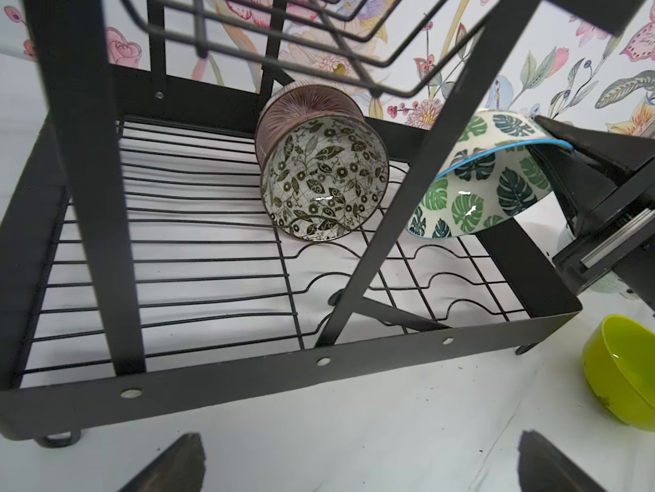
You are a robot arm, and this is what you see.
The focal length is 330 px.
> Is the distance from the gripper's pointing line to the black-and-white patterned bowl at column 326, row 183 more than 50mm?
A) Yes B) No
B
> Imagine someone sliding the green-leaf bowl at column 481, row 185 over to the pink ribbed bowl at column 303, row 110. Right or left, in the image?
A) right B) left
B
> Will moving the gripper forward by 100mm undershoot the pink ribbed bowl at column 303, row 110 at the fingertips?
A) No B) Yes
B
> Toward the pink ribbed bowl at column 303, row 110, does the green-leaf bowl at column 481, row 185 need to move up or down in the image?
A) down B) up
B
